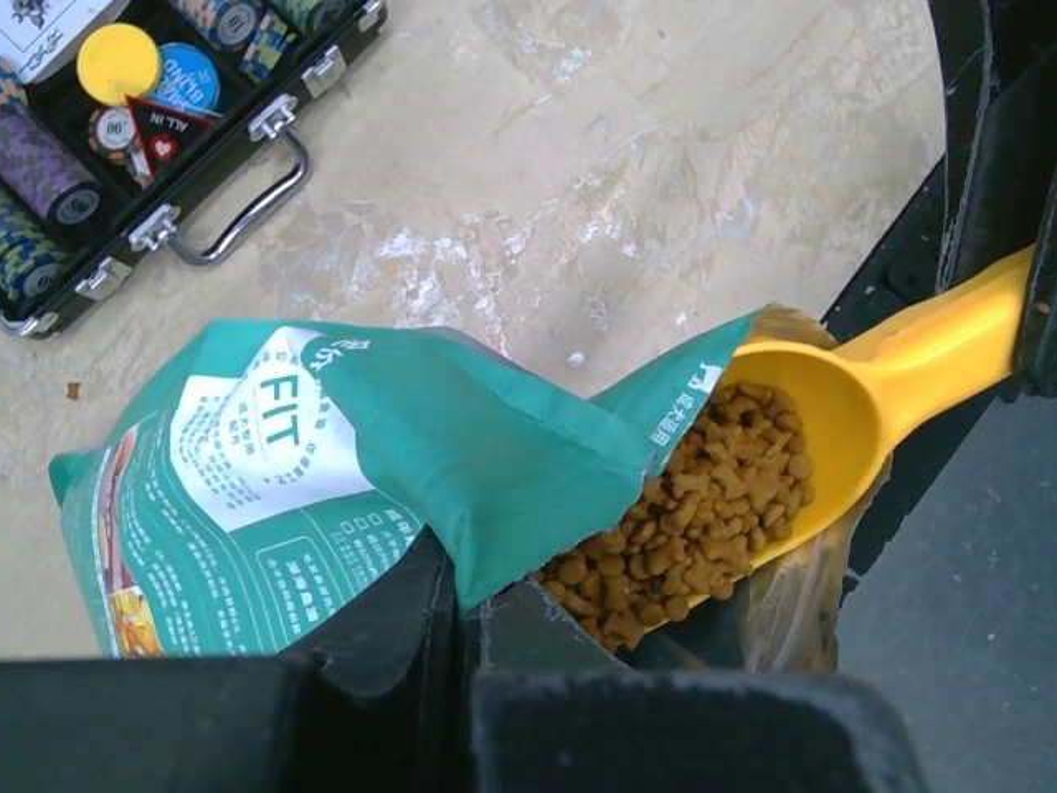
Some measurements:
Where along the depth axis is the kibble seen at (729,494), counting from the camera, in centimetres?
18.3 cm.

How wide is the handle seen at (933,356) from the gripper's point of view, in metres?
0.025 m.

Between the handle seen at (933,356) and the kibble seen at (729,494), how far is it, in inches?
2.3 in.

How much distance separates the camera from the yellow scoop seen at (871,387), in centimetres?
16.8 cm.

